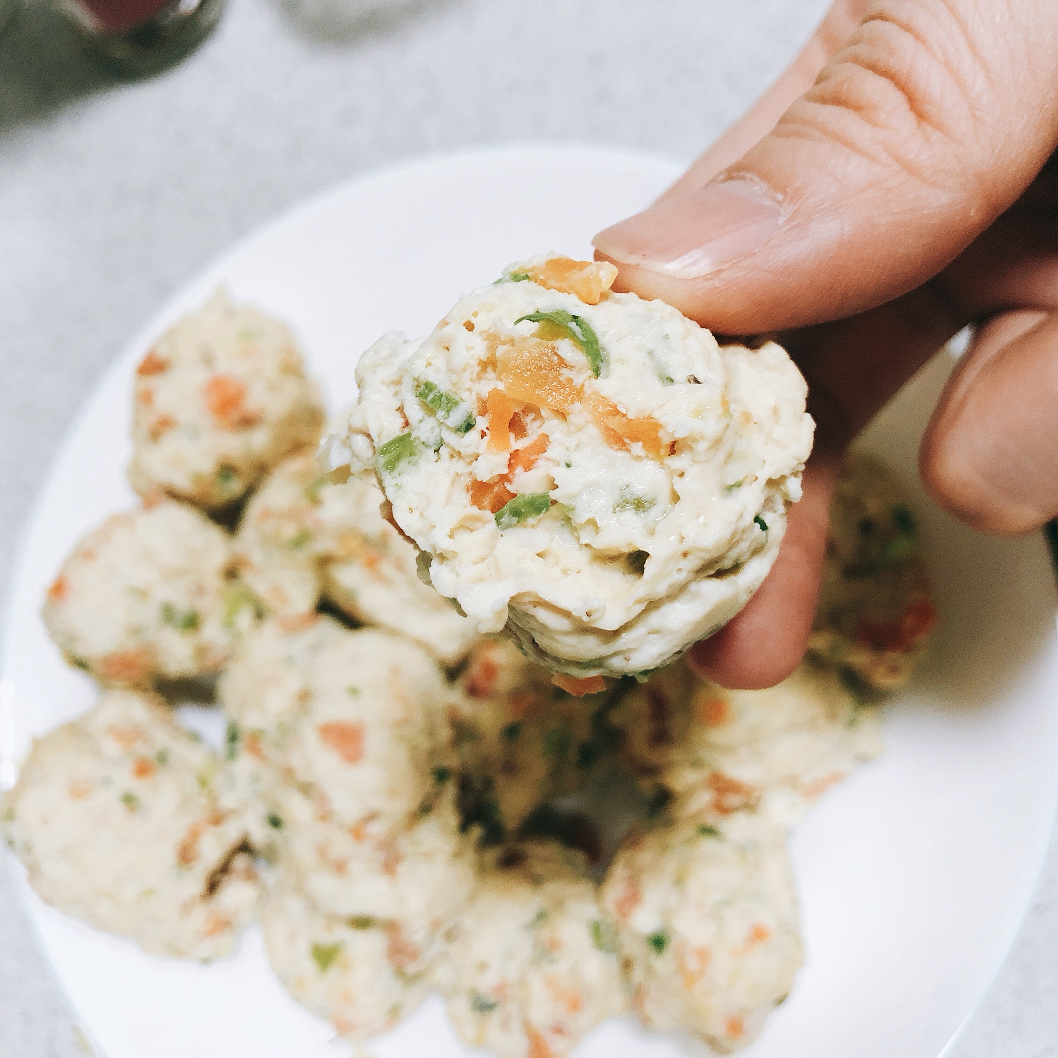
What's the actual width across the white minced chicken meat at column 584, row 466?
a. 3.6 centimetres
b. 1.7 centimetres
a
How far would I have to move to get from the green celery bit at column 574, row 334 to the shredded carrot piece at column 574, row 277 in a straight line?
0.6 centimetres
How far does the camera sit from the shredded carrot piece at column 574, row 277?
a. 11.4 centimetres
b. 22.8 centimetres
a
